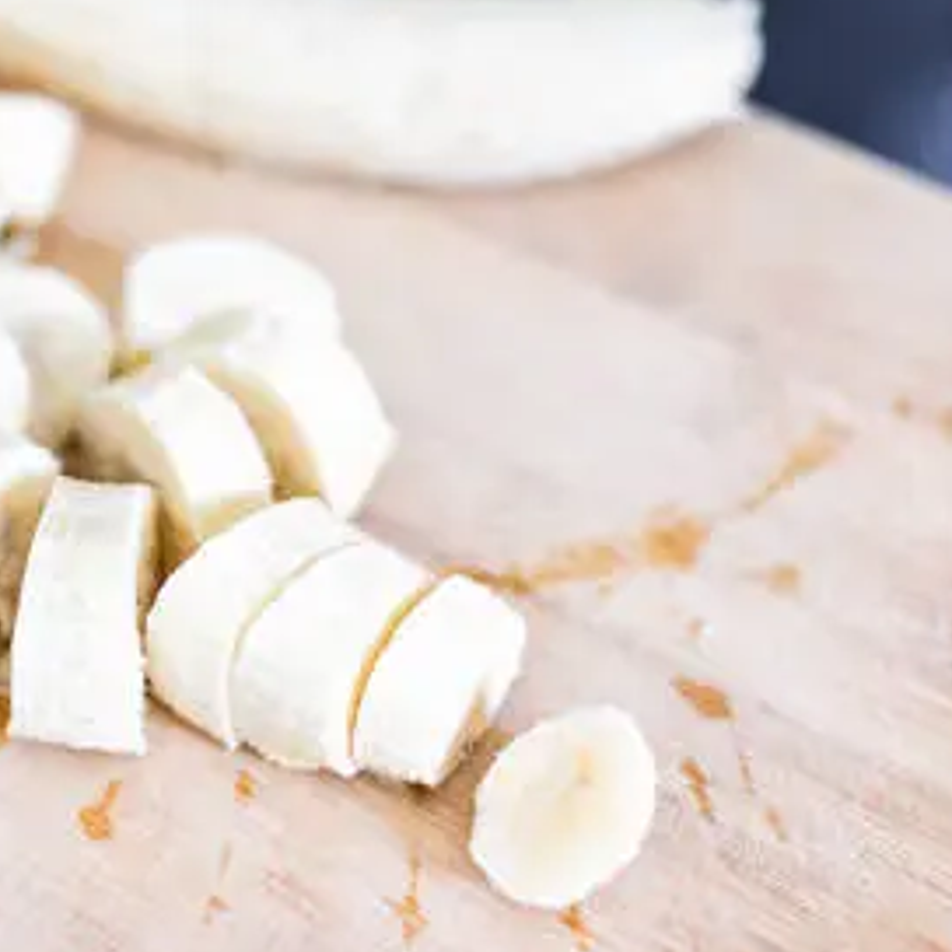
I'm curious how long the banana chunk at [85, 621] is. In cm, please.
3.3 centimetres
Measure the banana chunk at [85, 621] to the white banana piece on plate at [281, 40], straight line. In cm, please.
12.5 centimetres
Grasp planning: width of the banana chunk at [85, 621]? In cm, please.
1.6 centimetres
which one closer to camera, the white banana piece on plate at [281, 40] or the banana chunk at [85, 621]?
the banana chunk
